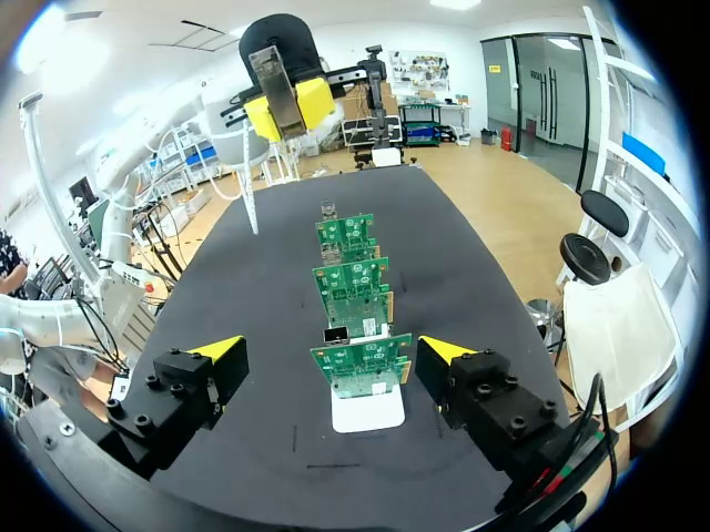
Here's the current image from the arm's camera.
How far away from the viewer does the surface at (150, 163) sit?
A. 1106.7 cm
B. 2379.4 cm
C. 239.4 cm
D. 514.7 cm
C
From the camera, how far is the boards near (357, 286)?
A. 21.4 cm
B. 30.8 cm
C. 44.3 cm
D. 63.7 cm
A
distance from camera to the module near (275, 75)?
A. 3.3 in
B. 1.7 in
A
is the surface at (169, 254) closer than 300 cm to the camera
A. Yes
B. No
A
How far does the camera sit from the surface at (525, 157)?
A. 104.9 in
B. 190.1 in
A
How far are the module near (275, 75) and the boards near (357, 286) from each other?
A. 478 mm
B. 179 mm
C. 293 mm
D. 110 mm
B
